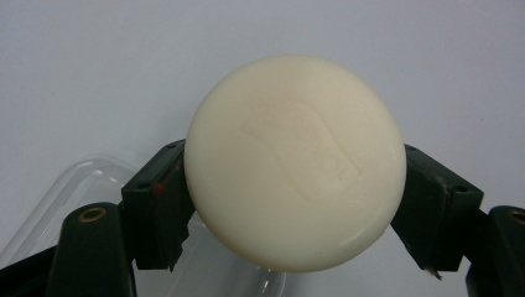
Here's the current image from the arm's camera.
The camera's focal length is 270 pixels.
1. How wide should I open the fingers to get around the soap bar? [centimetres] Answer in a sentence.
Width-wise, the soap bar comes in at 5.9 centimetres.
2. Please tell me the depth of the soap bar as seen from the camera. [centimetres] Answer in a sentence.
The estimated depth of the soap bar from the camera is 6.9 centimetres.
